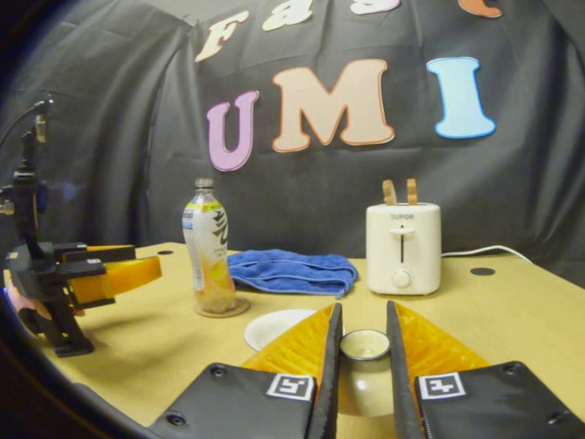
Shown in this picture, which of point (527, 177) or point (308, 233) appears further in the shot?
point (308, 233)

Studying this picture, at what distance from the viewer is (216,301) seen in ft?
1.191

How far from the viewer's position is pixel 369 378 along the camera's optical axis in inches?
3.76

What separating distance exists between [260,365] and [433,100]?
0.809 m

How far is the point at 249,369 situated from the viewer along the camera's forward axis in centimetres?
7.7

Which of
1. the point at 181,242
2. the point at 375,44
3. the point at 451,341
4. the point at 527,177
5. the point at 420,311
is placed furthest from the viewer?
the point at 181,242

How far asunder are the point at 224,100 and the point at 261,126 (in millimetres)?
281

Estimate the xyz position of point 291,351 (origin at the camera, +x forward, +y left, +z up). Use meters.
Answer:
(0.098, 0.005, -0.064)

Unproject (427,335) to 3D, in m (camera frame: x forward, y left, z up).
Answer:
(0.096, -0.057, -0.063)

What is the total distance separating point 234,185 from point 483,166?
0.821m

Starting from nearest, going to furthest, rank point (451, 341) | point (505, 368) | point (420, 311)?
point (505, 368) < point (451, 341) < point (420, 311)

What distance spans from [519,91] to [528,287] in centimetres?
61.8

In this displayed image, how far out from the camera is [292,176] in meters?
0.823

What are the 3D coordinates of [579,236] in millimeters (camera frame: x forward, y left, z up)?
(353, -740, -76)

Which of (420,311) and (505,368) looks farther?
(420,311)

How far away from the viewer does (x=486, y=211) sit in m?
0.525

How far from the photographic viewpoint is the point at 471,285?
0.382 meters

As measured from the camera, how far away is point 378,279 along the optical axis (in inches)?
16.30

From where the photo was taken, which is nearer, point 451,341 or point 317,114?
point 451,341

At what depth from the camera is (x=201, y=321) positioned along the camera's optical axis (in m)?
0.347

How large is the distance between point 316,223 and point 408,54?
72.8 cm

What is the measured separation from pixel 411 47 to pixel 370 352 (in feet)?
3.178

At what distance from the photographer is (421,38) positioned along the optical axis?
0.600 m
